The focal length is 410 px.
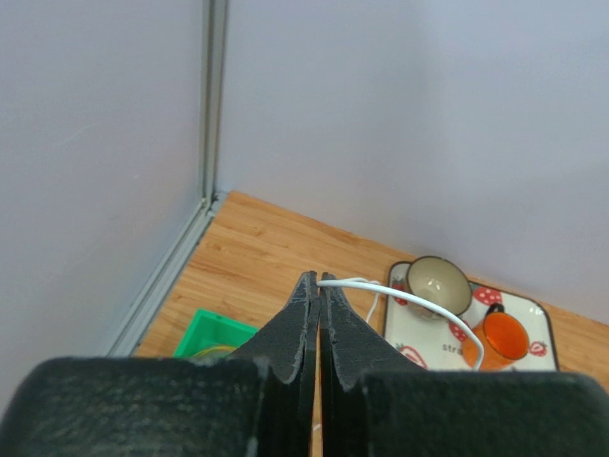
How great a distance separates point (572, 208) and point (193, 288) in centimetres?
67.2

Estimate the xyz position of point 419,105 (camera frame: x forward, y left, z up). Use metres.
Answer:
(0.633, -0.179, 0.191)

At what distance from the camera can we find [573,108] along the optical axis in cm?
57.2

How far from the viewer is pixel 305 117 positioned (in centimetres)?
70.6

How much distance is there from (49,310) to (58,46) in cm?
29.2

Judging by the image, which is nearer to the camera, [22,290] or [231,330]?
[22,290]

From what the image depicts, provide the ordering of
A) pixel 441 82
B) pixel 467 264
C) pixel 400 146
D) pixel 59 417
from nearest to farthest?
pixel 59 417 < pixel 441 82 < pixel 400 146 < pixel 467 264

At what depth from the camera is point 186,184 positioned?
0.780 metres

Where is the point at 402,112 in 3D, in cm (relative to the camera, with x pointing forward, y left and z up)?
(64.8, -15.6, 18.5)

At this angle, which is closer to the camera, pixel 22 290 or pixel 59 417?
pixel 59 417

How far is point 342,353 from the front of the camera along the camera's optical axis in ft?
0.258

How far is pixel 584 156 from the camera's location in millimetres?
616

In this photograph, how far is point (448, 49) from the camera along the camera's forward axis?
0.564 meters

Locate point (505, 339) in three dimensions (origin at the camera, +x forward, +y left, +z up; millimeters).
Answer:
(706, -354, -195)

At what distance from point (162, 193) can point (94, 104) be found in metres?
0.262

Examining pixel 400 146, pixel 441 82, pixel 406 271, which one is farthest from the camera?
pixel 406 271

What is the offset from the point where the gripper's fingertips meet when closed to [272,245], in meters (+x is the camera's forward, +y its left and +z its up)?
(0.670, 0.068, -0.014)

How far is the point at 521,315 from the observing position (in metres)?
0.824

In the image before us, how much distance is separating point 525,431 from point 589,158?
0.735 meters

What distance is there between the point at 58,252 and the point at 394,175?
0.531 m

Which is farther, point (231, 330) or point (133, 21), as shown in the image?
point (231, 330)

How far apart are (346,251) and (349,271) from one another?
5.0cm

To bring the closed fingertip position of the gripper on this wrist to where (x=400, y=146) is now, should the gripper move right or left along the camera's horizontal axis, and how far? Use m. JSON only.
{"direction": "right", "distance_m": 0.158}

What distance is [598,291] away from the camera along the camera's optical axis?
0.809 m

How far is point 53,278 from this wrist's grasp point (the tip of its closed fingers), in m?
0.434

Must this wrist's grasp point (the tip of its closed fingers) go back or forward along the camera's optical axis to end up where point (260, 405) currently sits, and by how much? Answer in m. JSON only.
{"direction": "back", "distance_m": 0.115}

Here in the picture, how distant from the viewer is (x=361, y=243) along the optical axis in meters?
0.872
